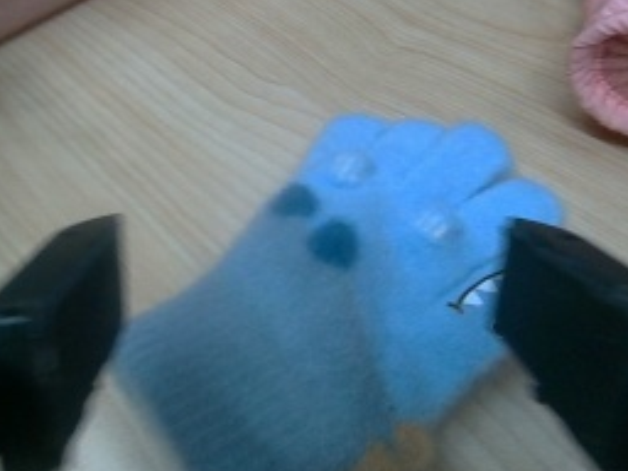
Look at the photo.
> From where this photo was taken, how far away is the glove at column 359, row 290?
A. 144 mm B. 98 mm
A. 144 mm
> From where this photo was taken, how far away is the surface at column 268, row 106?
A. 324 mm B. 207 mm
B. 207 mm
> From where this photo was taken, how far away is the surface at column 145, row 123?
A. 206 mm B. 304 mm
A. 206 mm
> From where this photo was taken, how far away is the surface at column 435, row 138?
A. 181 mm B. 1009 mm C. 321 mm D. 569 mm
A. 181 mm
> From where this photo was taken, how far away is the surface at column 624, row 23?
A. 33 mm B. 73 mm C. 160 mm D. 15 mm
C. 160 mm
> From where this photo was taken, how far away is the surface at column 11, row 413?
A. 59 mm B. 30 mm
A. 59 mm
